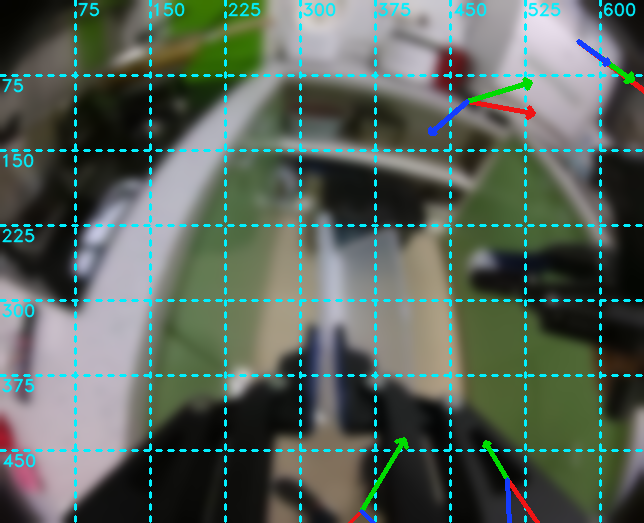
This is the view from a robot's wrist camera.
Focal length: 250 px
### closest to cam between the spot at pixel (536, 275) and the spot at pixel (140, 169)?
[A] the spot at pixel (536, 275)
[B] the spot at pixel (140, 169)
A

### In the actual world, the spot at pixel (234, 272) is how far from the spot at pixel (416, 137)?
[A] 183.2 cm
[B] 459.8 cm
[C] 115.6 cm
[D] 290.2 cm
C

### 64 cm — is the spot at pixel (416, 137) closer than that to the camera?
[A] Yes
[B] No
B

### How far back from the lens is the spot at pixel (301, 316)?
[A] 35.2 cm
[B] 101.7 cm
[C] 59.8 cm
B

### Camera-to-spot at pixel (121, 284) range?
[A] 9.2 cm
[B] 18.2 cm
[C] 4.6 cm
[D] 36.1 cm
B

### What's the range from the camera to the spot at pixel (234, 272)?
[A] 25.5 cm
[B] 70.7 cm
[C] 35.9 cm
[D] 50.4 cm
D

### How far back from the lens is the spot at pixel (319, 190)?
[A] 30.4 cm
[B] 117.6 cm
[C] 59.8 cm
B

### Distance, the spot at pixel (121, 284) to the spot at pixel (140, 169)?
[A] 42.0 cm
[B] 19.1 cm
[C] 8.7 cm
B

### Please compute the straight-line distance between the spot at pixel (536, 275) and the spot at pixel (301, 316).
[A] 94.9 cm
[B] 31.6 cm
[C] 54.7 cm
A

